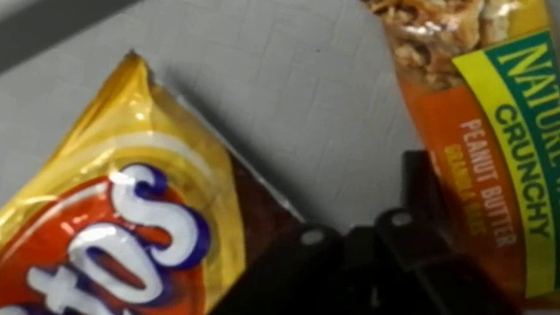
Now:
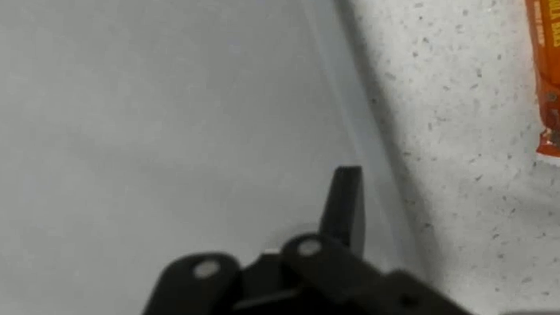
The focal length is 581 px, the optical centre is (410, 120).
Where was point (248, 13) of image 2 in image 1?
out of view
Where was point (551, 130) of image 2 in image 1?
out of view
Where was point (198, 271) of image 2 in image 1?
on the gripper
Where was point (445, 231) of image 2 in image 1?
out of view
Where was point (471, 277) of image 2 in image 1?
out of view
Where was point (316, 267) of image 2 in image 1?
on the gripper
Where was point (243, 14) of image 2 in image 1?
out of view
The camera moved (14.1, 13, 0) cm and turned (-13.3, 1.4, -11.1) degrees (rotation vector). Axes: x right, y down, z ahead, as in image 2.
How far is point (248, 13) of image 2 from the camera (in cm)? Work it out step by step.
Match in image 1: out of view, so can't triangulate
Depth ≈ 22.1 cm
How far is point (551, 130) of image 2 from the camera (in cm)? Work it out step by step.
Match in image 1: out of view, so can't triangulate
Depth ≈ 22.4 cm
